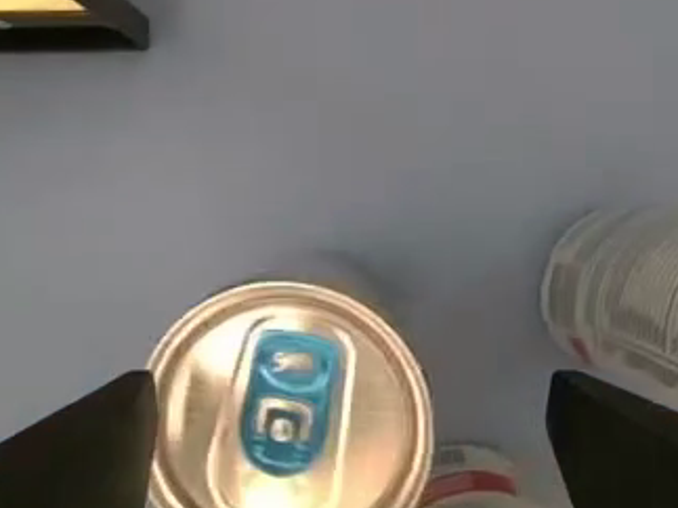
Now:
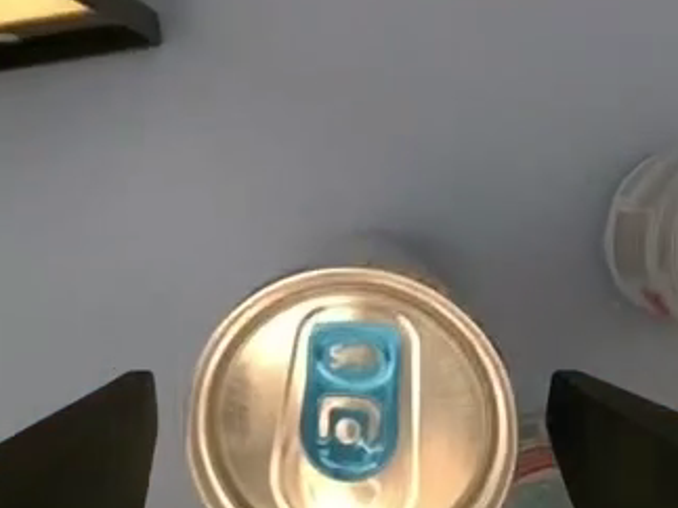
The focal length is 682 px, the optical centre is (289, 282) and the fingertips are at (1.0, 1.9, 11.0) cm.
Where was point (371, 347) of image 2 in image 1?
[311, 356]
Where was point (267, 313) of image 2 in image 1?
[218, 317]
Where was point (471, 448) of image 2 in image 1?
[390, 455]
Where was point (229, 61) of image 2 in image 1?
[214, 73]
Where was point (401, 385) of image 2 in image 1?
[335, 393]
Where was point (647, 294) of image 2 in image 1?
[573, 341]
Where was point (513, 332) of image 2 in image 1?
[449, 362]
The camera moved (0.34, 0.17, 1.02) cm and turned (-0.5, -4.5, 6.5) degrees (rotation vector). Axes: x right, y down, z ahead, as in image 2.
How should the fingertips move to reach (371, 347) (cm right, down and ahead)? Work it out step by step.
Same point in image 1: (311, 356)
Lens distortion: small
Corrected for the turn = (311, 356) rotated by (0.5, 4.5, -6.5) degrees = (373, 344)
Disparity in y = 344 - 347 = -3 px, too small to triangulate
Estimated depth: about 9.6 cm
Right of the camera = (x - centre x) * depth / focal length = (371 - 289) * 9.6 / 682 = 1.2 cm
Down from the camera = (y - centre y) * depth / focal length = (347 - 282) * 9.6 / 682 = 0.9 cm
From the fingertips = (right, down, depth) - fingertips = (1.2, 0.9, 9.6) - (1.0, 1.9, 11.0) = (0.2, -1.0, -1.4) cm
Would the fingertips close on that exact spot? maybe
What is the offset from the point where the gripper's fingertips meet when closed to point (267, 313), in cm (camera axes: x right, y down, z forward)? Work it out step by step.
Same point in image 1: (218, 317)
Lens distortion: small
Corrected for the turn = (218, 317) rotated by (0.5, 4.5, -6.5) degrees = (276, 316)
Disparity in x = 276 - 267 = 9 px, too small to triangulate
Estimated depth: about 9.8 cm
Right of the camera = (x - centre x) * depth / focal length = (267 - 289) * 9.8 / 682 = -0.3 cm
Down from the camera = (y - centre y) * depth / focal length = (313 - 282) * 9.8 / 682 = 0.4 cm
From the fingertips = (right, down, depth) - fingertips = (-0.3, 0.4, 9.8) - (1.0, 1.9, 11.0) = (-1.3, -1.5, -1.2) cm
Would the fingertips close on that exact spot? maybe
